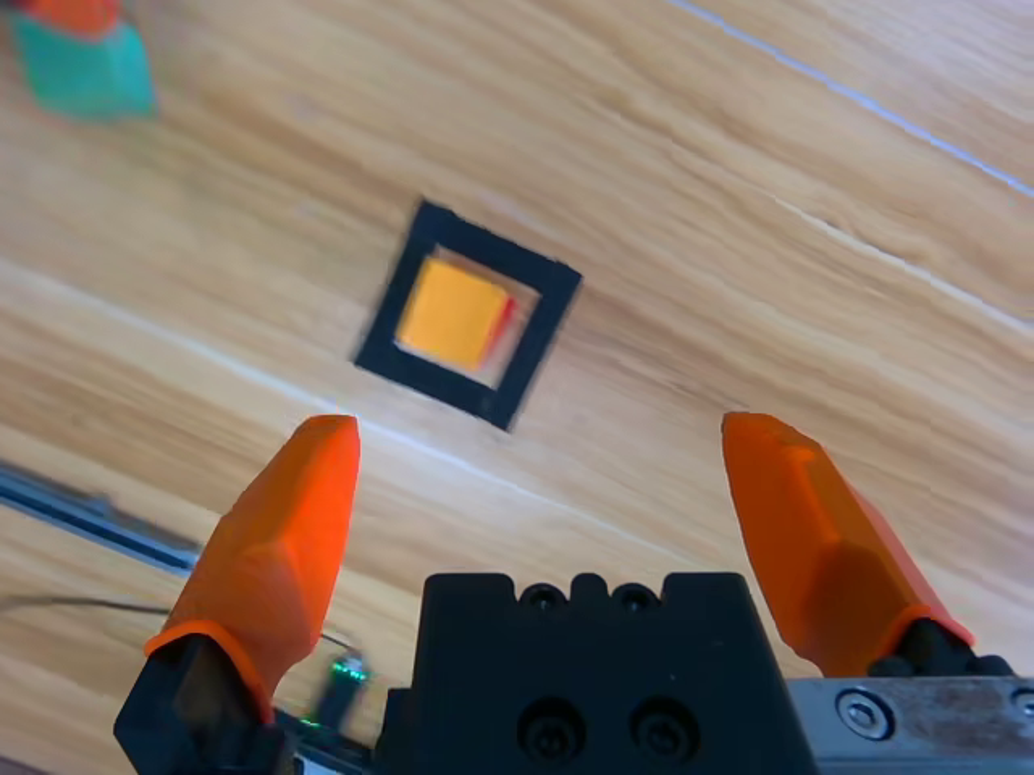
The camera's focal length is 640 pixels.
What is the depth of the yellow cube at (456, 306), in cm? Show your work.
Actual size ≈ 5.2 cm
Endpoints: (434, 359), (471, 275)
Apparent size = sqrt((471 - 434)^2 + (359 - 275)^2) = 92 px
Distance from the camera = focal length * actual size / apparent size = 640 * 5.2 / 92 = 36.2 cm
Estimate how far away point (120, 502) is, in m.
0.368
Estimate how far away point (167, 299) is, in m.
0.348
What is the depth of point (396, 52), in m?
0.332
